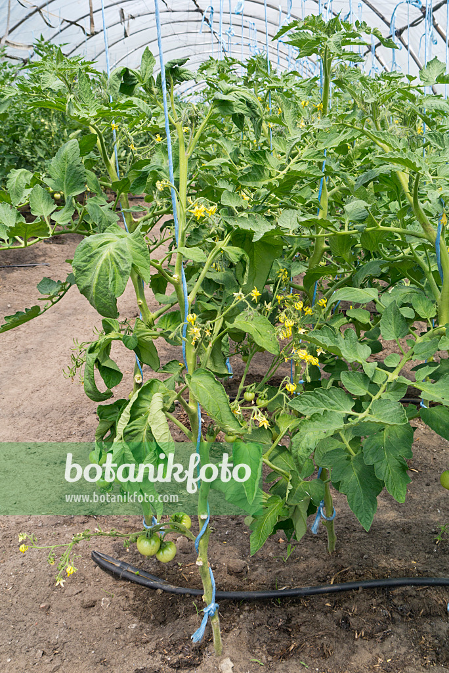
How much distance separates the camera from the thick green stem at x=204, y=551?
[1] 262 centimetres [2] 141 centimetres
2
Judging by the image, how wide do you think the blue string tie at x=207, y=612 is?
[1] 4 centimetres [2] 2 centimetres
2
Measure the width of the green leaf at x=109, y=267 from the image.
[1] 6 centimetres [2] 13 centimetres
2
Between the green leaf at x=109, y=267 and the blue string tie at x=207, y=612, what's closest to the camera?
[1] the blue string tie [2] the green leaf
2
